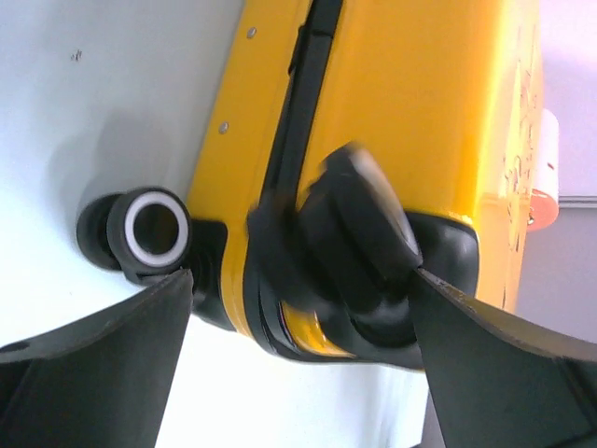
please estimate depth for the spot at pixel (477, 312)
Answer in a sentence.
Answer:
Looking through the camera, the spot at pixel (477, 312) is about 3.7 inches away.
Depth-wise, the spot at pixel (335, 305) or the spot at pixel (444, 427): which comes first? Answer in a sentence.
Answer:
Looking at the spot at pixel (335, 305) and the spot at pixel (444, 427), what sits nearer the lens is the spot at pixel (444, 427).
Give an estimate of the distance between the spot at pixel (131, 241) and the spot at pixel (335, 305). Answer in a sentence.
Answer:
Measured in 3D, the distance from the spot at pixel (131, 241) to the spot at pixel (335, 305) is 5.1 inches.
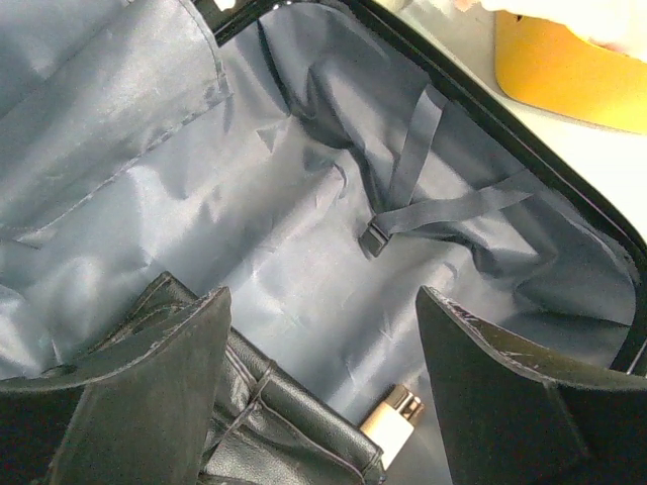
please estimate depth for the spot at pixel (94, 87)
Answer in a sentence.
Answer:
Looking through the camera, the spot at pixel (94, 87) is about 10.2 inches away.
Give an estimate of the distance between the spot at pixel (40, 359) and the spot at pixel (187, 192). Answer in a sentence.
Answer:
Measured in 3D, the distance from the spot at pixel (40, 359) to the spot at pixel (187, 192) is 6.9 inches.
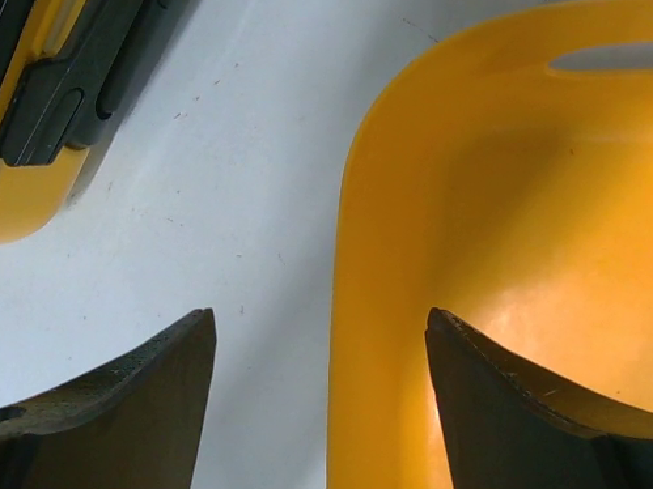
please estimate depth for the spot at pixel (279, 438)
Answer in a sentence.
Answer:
Looking through the camera, the spot at pixel (279, 438) is about 12.2 inches away.
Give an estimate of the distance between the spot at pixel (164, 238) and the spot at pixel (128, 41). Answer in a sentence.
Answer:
Measured in 3D, the distance from the spot at pixel (164, 238) to the spot at pixel (128, 41) is 4.5 inches.
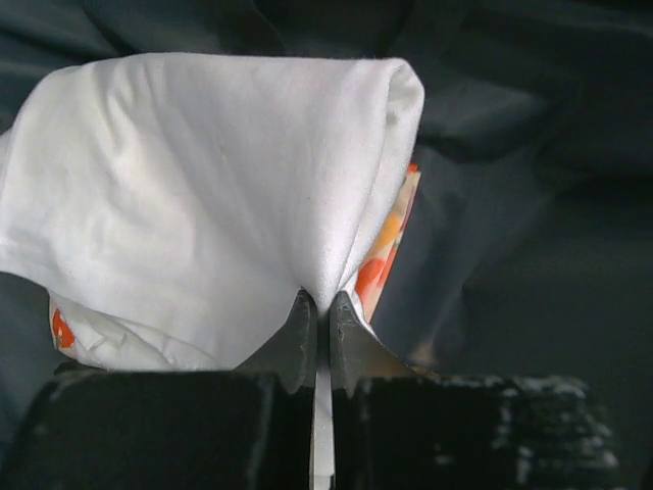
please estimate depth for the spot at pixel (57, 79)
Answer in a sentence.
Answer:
Looking through the camera, the spot at pixel (57, 79) is about 9.0 inches away.
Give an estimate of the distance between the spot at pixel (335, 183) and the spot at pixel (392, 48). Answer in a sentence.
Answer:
Measured in 3D, the distance from the spot at pixel (335, 183) to the spot at pixel (392, 48) is 4.7 inches.
